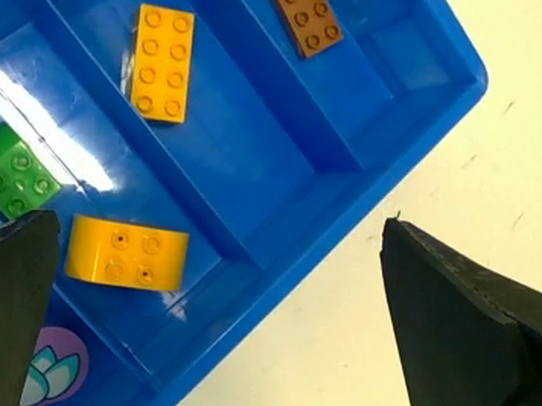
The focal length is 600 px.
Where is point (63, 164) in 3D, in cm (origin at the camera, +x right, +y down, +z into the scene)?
(-11.6, -2.1, 32.7)

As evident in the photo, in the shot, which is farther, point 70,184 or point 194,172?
point 194,172

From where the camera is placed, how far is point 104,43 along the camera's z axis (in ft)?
1.088

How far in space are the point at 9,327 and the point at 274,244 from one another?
0.218m

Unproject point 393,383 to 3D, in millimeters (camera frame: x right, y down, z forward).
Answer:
(84, 125, 427)

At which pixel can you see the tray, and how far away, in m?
[393,53], 0.381 m

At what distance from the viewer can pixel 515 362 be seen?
0.079 m

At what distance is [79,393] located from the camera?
317 millimetres

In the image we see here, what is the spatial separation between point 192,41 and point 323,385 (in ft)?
0.779

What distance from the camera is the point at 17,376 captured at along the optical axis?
12.6 centimetres

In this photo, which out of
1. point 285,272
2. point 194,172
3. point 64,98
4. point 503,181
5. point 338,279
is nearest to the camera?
point 285,272

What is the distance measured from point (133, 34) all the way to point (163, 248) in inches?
4.92

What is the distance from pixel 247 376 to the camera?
15.03 inches

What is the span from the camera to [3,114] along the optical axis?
313 millimetres

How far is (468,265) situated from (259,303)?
0.614ft

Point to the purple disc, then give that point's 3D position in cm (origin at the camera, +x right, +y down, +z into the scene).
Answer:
(51,367), at (-10.9, 8.2, 29.7)

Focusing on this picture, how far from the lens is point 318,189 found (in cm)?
35.9

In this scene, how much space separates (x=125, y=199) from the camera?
1.120 feet

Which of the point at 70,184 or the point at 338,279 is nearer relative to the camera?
the point at 70,184
